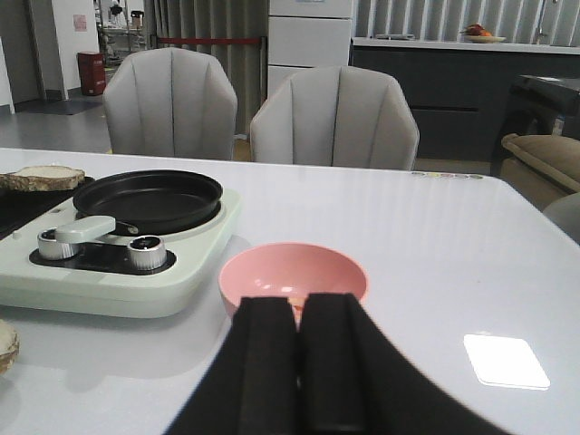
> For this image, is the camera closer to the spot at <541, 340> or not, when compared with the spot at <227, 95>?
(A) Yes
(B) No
(A)
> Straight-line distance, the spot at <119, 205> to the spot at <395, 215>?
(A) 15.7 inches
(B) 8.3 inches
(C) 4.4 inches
(A)
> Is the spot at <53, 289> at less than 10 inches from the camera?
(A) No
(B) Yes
(A)
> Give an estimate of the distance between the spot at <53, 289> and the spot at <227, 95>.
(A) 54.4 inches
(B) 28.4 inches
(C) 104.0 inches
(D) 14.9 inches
(A)
